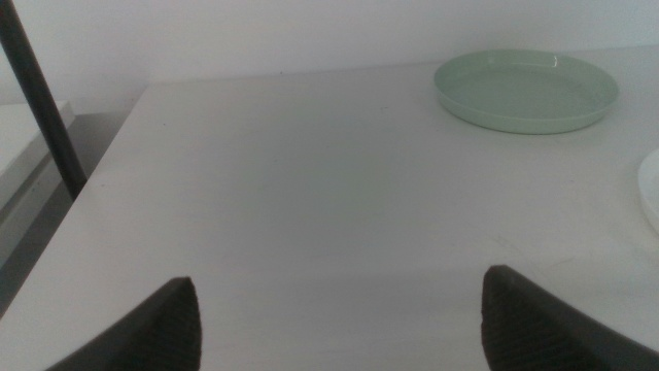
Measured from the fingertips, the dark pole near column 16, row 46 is 14.1 in away.
